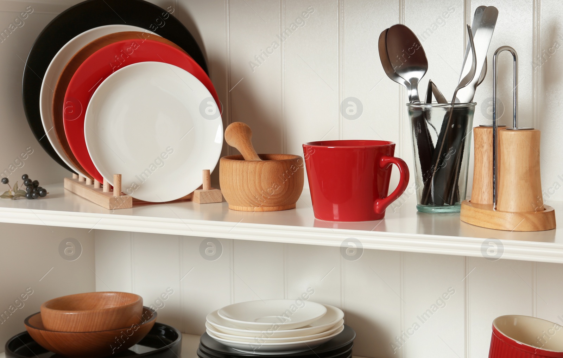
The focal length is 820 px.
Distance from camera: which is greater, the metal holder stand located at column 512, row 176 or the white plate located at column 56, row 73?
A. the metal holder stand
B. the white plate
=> B
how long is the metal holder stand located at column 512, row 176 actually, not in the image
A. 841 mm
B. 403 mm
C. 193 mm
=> C
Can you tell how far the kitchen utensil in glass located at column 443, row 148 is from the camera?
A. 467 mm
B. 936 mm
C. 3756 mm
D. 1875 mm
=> B
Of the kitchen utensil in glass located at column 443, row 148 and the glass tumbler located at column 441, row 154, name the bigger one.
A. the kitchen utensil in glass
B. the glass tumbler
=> A
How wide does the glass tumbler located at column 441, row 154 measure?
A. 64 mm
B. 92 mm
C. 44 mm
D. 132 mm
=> A
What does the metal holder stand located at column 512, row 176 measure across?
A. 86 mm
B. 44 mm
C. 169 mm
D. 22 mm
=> A
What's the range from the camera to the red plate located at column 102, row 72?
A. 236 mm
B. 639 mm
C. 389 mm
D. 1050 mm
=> D
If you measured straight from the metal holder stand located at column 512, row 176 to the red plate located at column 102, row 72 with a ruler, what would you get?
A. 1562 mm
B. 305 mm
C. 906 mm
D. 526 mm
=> D
